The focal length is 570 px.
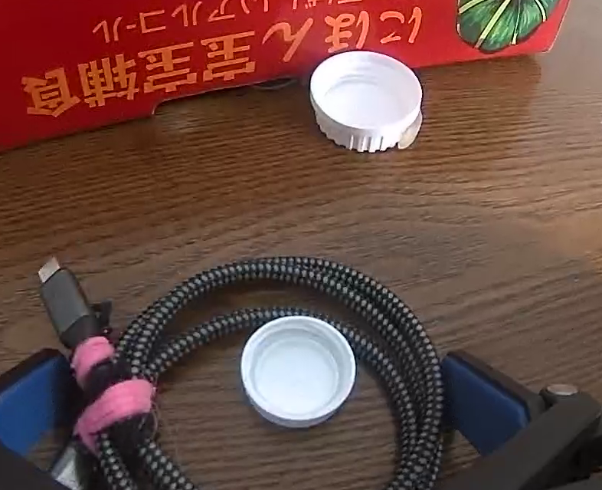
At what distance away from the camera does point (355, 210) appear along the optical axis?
19.5cm

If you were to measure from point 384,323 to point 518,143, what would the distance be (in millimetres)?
111

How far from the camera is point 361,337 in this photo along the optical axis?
0.162 meters

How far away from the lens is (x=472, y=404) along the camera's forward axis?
0.125 m

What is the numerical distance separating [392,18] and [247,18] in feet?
0.193

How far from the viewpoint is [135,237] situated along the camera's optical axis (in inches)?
7.16

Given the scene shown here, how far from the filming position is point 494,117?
0.230m

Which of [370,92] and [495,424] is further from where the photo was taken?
[370,92]

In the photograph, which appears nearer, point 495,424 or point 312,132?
point 495,424

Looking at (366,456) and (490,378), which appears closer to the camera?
(490,378)

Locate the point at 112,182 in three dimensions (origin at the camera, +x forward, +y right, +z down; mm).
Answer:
(194, -67, -22)

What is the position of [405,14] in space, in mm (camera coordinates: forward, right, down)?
(209, 42, -89)

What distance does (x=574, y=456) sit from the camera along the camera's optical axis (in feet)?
0.273

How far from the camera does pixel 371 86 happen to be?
211mm

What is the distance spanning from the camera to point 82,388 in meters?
0.131

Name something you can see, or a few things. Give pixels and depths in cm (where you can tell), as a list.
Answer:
- coiled cable (423, 396)
- red box (184, 60): 19.4 cm
- bigger cap (366, 111): 20.6 cm

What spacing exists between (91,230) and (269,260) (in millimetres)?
63

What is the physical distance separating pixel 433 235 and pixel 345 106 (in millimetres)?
58
